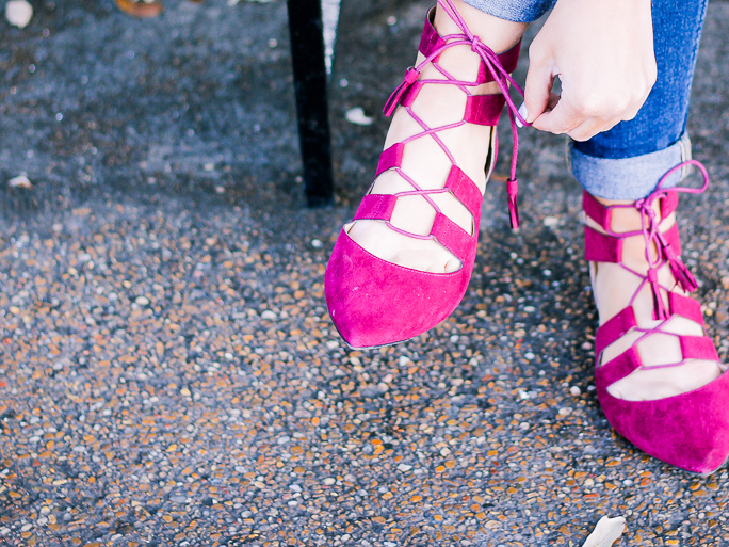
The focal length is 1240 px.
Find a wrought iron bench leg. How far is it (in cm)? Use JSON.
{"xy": [306, 30], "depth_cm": 95.1}
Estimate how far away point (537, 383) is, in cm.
93.4
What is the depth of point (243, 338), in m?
0.959
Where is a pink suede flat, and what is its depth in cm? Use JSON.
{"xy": [385, 282], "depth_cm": 79.4}
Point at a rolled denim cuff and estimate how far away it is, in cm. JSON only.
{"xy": [630, 171], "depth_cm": 87.9}
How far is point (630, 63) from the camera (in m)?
0.723
